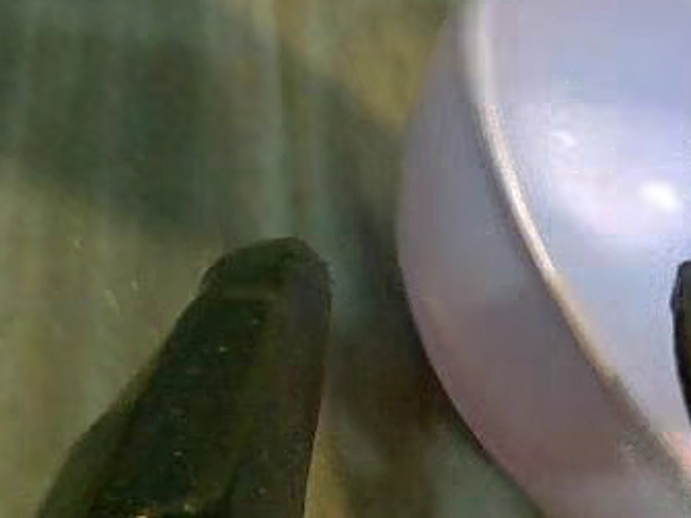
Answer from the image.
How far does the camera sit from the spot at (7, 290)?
13.4 centimetres
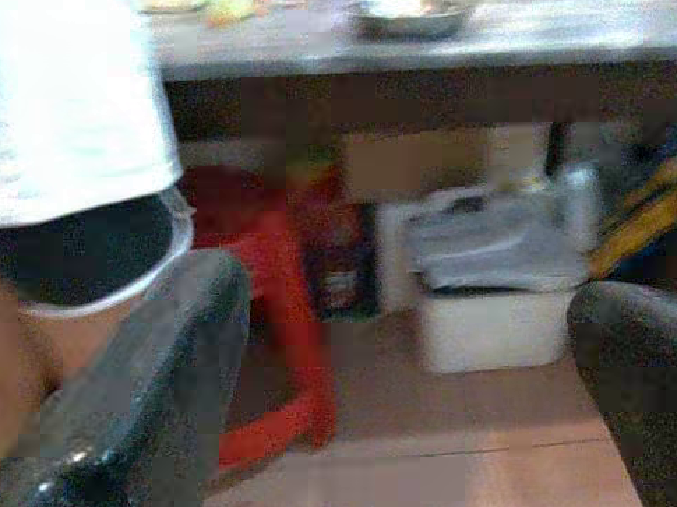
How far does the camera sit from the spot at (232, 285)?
9.5 centimetres
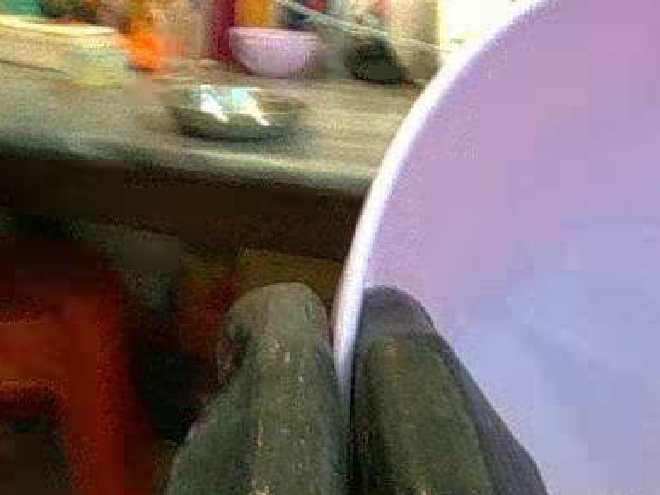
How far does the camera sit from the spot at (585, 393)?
13.3 centimetres
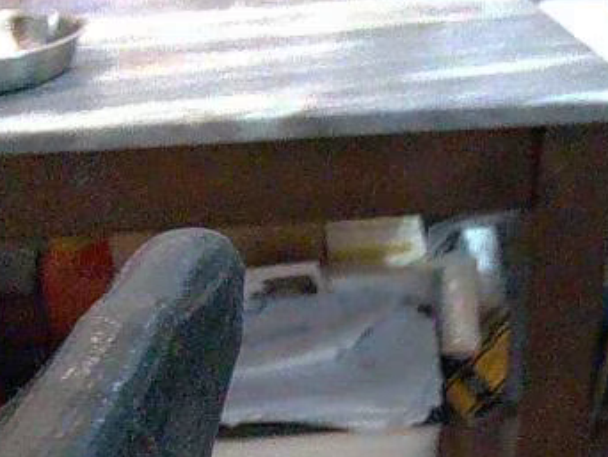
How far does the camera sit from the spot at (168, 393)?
7.5 centimetres
